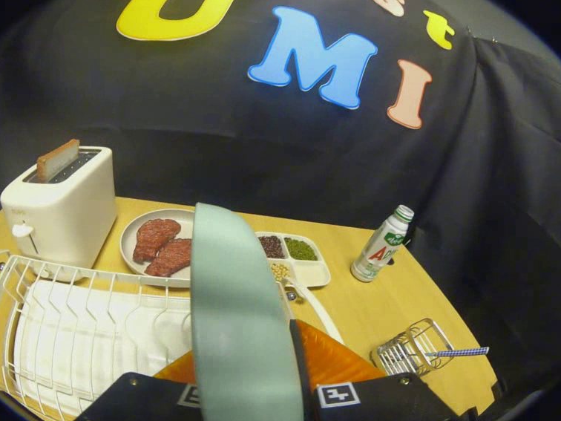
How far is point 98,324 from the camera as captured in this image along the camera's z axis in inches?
8.29

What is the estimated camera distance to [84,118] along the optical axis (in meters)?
0.401

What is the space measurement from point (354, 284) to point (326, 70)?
2.066 feet

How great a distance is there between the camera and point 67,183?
0.697 feet

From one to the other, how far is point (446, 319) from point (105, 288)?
699 millimetres

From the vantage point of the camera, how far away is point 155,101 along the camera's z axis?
1.515 ft

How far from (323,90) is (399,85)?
0.984 feet

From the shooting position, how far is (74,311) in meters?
0.205

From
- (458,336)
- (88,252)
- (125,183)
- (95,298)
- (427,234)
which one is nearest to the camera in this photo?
(95,298)

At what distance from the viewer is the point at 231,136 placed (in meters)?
0.582

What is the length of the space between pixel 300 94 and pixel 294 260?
1.575 ft

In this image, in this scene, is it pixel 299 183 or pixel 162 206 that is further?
pixel 299 183

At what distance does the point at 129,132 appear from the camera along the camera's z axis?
1.558 feet

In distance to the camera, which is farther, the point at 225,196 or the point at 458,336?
the point at 225,196

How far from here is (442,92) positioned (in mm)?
682

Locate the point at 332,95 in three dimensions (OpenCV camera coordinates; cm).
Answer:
(14.9, -37.6, 60.7)

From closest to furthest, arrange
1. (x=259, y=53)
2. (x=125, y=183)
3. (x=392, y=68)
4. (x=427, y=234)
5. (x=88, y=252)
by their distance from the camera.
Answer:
(x=88, y=252) < (x=259, y=53) < (x=125, y=183) < (x=392, y=68) < (x=427, y=234)

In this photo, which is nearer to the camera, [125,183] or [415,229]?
[125,183]

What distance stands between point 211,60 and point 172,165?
0.320m

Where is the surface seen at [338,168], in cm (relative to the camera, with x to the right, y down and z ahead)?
(18.2, -15.3, 74.6)

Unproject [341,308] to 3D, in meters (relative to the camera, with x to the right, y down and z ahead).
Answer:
(0.113, 0.201, 0.397)

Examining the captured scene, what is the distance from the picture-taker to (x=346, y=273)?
501mm

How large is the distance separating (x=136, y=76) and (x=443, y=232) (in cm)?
118.1
